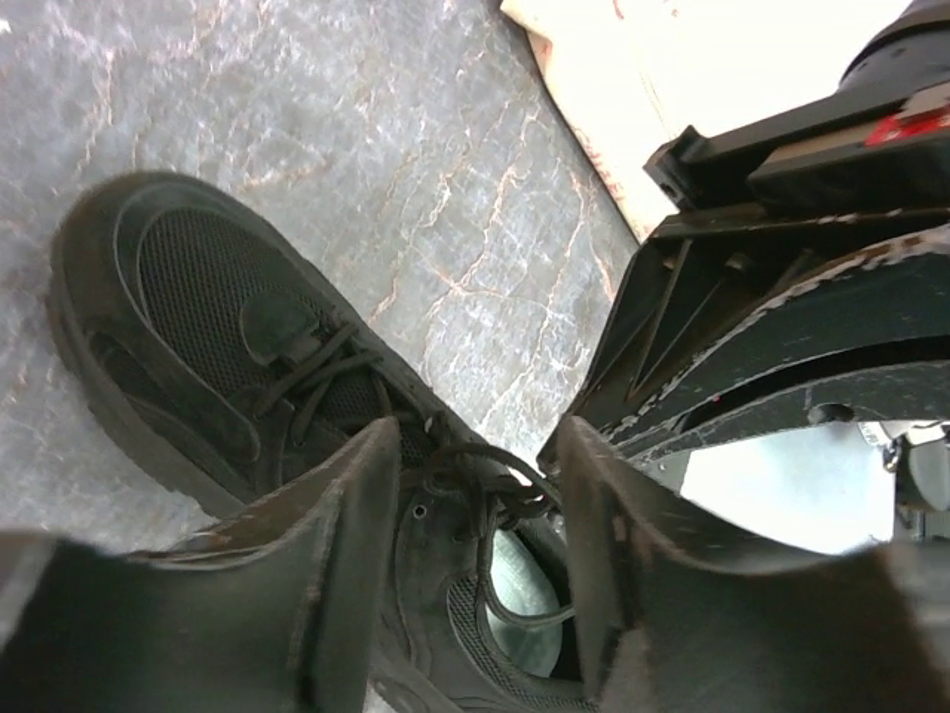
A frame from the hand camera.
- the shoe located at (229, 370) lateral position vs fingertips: Left 8 cm.
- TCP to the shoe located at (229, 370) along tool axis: 3 cm.
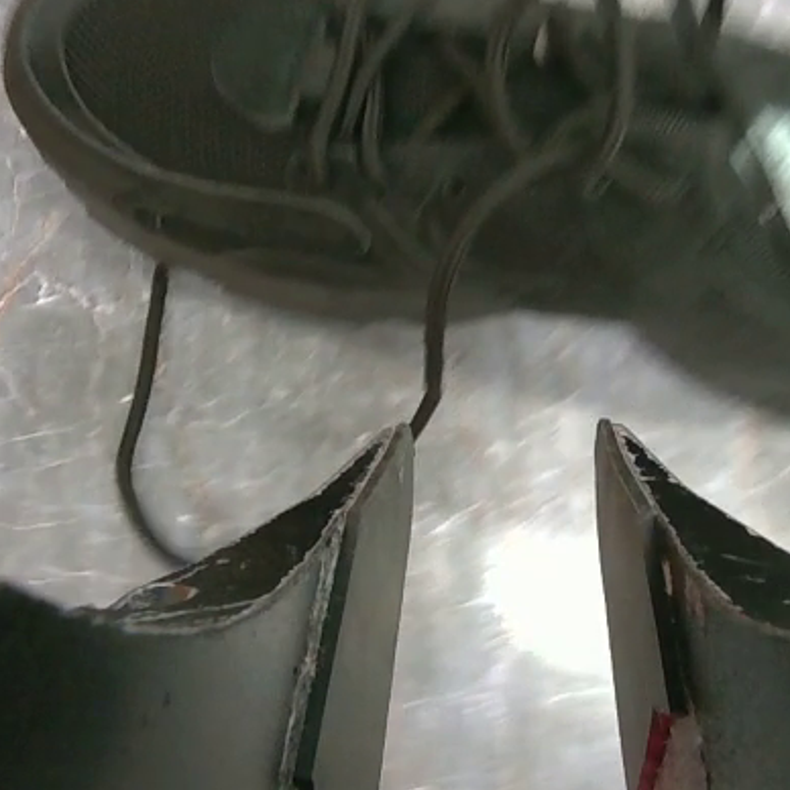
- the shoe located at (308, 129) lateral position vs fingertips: Left 4 cm.
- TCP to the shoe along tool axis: 6 cm.
